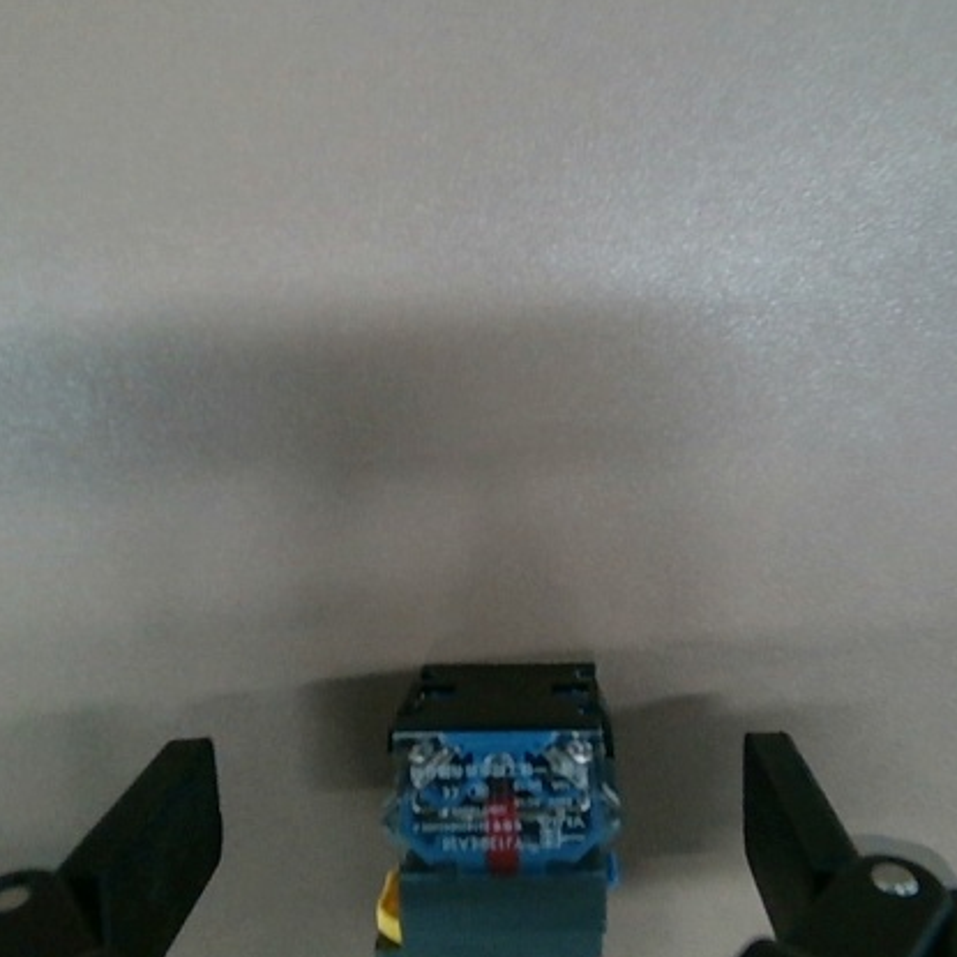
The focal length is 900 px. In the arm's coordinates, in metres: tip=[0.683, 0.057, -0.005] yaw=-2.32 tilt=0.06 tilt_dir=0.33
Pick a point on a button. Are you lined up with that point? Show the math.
Button: pixel (494, 822)
Spot straight below the gripper: (481, 748)
Offset right in the image ≈ 0.006 m
Offset up in the image ≈ 0.001 m
Image right, in the arm's axes = (cos(yaw), sin(yaw)) = (cos(-2.32), sin(-2.32)) = (-0.681, -0.732)
Image up, in the arm's axes = (-sin(yaw), cos(yaw)) = (0.732, -0.681)
Move = offset right × image right + offset up × image up = 0.006 × (-0.681, -0.732) + 0.001 × (0.732, -0.681) = (-0.003, -0.005) m
Goal = tip + move = (0.683, 0.057) + (-0.003, -0.005) = (0.680, 0.052) m
Distance to move = √((-0.003)² + (-0.005)²) = 0.006 m
Lined up (within 0.02 m)? 0.006 < 0.02, so yes
